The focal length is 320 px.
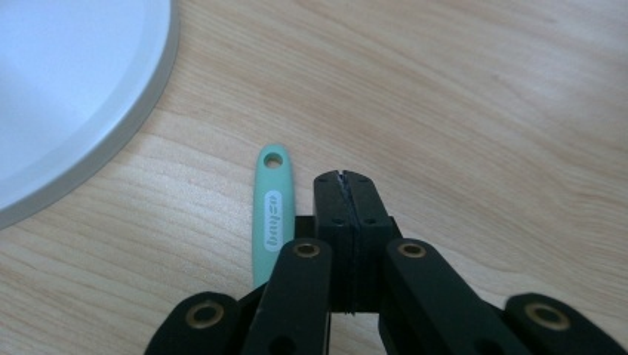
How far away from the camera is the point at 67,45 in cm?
14.6

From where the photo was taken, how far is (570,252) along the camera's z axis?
13.6 cm

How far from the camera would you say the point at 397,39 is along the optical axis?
171mm

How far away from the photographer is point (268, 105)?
0.500 feet

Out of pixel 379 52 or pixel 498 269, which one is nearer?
pixel 498 269

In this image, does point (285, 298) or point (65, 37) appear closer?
point (285, 298)

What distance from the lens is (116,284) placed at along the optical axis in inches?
4.80

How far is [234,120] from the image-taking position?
149mm

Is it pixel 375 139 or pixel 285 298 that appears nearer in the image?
pixel 285 298

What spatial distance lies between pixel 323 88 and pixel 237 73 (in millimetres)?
43

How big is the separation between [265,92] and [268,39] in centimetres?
3.2

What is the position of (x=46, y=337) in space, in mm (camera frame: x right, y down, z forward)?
(-96, 58, 115)

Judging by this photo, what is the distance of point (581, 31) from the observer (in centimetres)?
18.1

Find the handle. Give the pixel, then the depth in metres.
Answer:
[271,206], 0.127 metres

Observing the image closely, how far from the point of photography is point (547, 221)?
0.460ft

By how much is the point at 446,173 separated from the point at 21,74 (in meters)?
0.193

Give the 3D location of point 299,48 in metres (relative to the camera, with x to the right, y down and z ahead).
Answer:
(-0.007, -0.066, 0.165)

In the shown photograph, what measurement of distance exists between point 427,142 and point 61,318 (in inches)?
6.46
